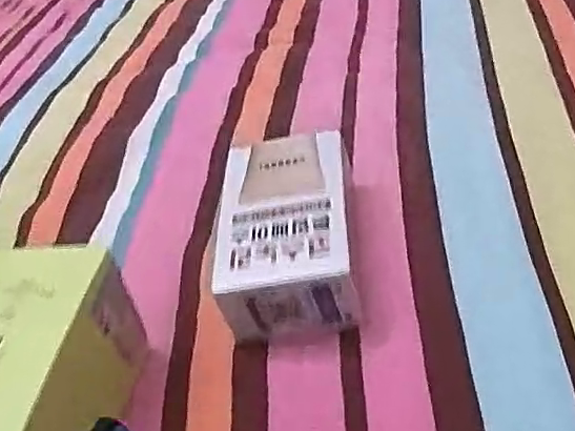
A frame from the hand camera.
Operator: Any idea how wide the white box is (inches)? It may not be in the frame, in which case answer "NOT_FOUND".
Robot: It measures about 1.9 inches.
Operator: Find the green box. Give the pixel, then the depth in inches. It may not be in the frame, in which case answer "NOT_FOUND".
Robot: (18, 367), 6.6 inches
